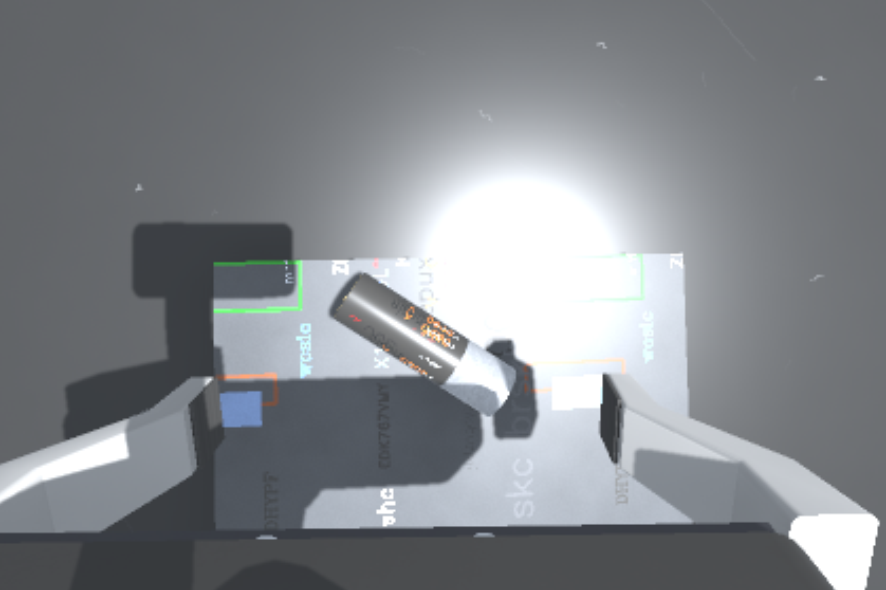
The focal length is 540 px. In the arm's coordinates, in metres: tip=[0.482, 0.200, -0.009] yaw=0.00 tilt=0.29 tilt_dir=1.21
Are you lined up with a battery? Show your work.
Battery: pixel (426, 345)
Going straight down, the gripper lands at: (409, 362)
Gap right in the picture ≈ 0.006 m
Gap up in the picture ≈ 0.009 m
Picture right, in the arm's axes = (cos(yaw), sin(yaw)) = (cos(0.00), sin(0.00)) = (1.000, 0.000)
Picture up, in the arm's axes = (-sin(yaw), cos(yaw)) = (0.000, 1.000)
Move = gap right * picture right + gap up * picture up = 0.006 * (1.000, 0.000) + 0.009 * (0.000, 1.000) = (0.006, 0.009) m
New position = tip + move = (0.482, 0.200) + (0.006, 0.009) = (0.488, 0.209) m
Distance to move = sqrt(0.006^2 + 0.009^2) = 0.011 m
Lined up (within 0.02 m)? 0.011 < 0.02, so yes
